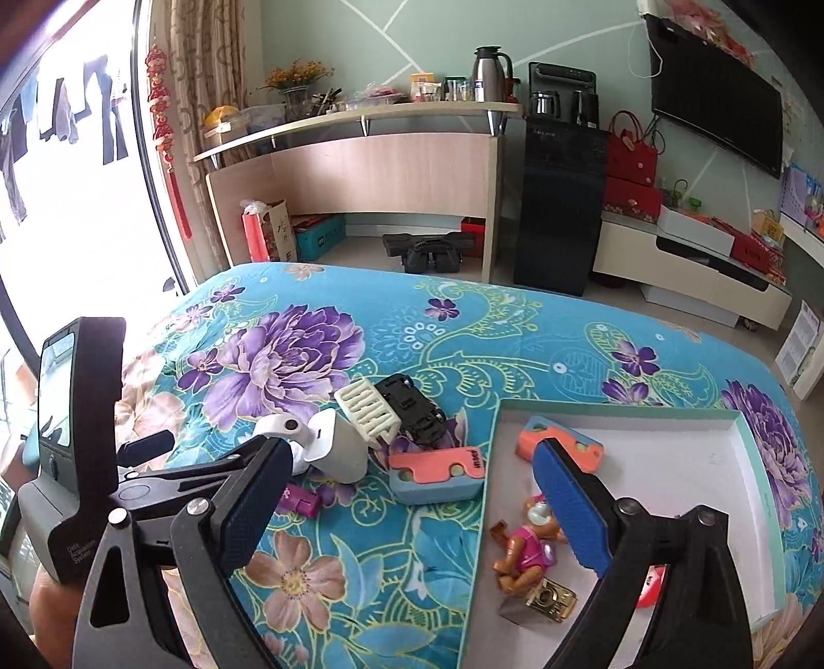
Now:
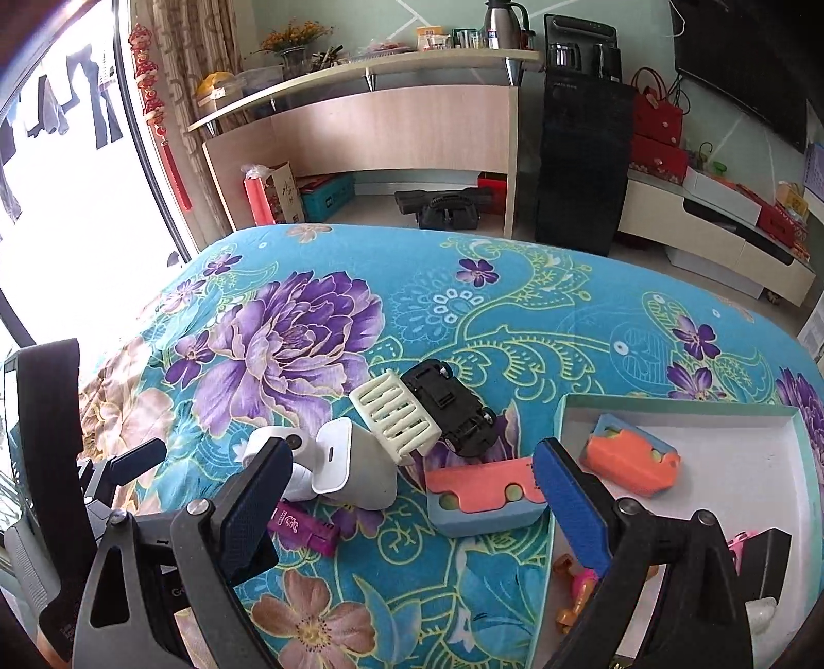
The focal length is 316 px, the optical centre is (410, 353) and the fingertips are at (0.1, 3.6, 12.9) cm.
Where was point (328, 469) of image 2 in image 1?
[316, 443]
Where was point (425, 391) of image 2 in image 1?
[392, 397]
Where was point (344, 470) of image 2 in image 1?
[328, 443]
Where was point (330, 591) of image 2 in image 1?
[311, 547]
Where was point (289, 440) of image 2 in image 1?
[286, 428]
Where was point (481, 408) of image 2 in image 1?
[434, 409]
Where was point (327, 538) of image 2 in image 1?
[312, 503]
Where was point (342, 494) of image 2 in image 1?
[326, 461]
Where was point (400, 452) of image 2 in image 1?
[369, 433]
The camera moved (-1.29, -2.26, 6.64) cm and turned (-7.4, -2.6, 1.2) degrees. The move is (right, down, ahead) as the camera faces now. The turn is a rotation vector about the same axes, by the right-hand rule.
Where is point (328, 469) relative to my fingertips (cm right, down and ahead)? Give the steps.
In image 1: (316, 443)
Lens distortion: small
With the camera's turn undone = (316, 443) rotated by (7.4, 2.6, -1.2) degrees = (335, 401)
Shift in y = 401 − 469 = -68 px
Pixels from centre = 401 − 353 = 48 px
Depth = (focal length × move down − pixels from centre × move ahead) / shift = (316 × (-2.26) − 48 × 6.64) / (-68) = (-714.16 − 318.72) / (-68) = -1032.88 / (-68) = 15.2 cm
Right of the camera ≈ -4.2 cm
Down from the camera ≈ 5.9 cm
From the fingertips = (right, down, depth) − fingertips = (-4.2, 5.9, 15.2) − (0.1, 3.6, 12.9) = (-4.3, 2.3, 2.3) cm
Between the fingers? no
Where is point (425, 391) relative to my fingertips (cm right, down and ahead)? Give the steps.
In image 1: (392, 397)
Lens distortion: small
With the camera's turn undone = (392, 397) rotated by (7.4, 2.6, -1.2) degrees = (407, 356)
Shift in y = 356 − 391 = -35 px
Pixels from centre = 356 − 353 = 3 px
Depth = (focal length × move down − pixels from centre × move ahead) / shift = (316 × (-2.26) − 3 × 6.64) / (-35) = (-714.16 − 19.92) / (-35) = -734.08 / (-35) = 21.0 cm
Right of the camera = (x − centre x) × depth / focal length = (425 − 410) × 21.0 / 316 = 1.0 cm
Down from the camera = (y − centre y) × depth / focal length = (391 − 353) × 21.0 / 316 = 2.5 cm
From the fingertips = (right, down, depth) − fingertips = (1.0, 2.5, 21.0) − (0.1, 3.6, 12.9) = (0.9, -1.1, 8.1) cm
Between the fingers? no
